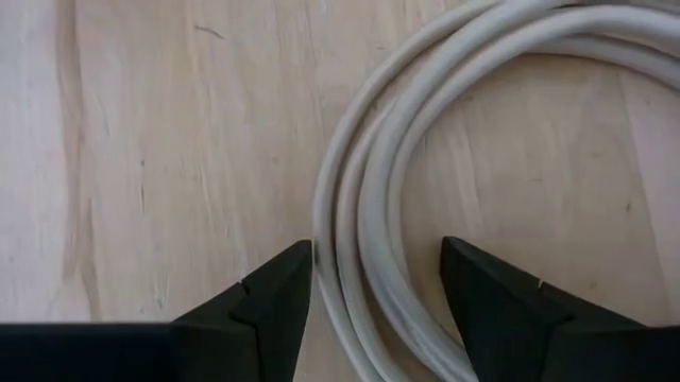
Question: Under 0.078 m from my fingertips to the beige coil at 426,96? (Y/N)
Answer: Y

